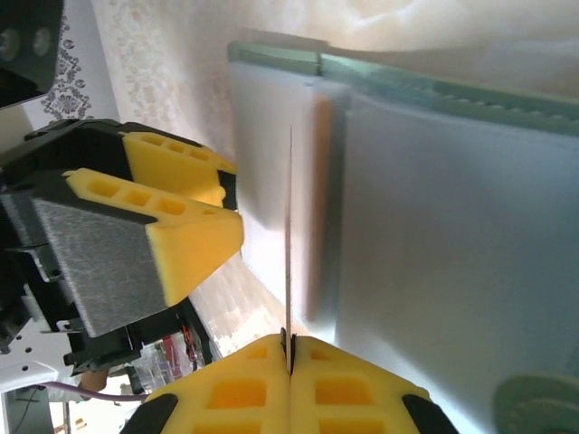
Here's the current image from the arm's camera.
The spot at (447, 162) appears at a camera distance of 77 millimeters.
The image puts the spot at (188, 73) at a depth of 214 millimeters.
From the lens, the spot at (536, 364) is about 70 millimeters away.
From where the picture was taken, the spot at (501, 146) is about 66 millimeters away.
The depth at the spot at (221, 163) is 177 millimeters.
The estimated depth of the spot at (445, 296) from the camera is 86 millimeters.
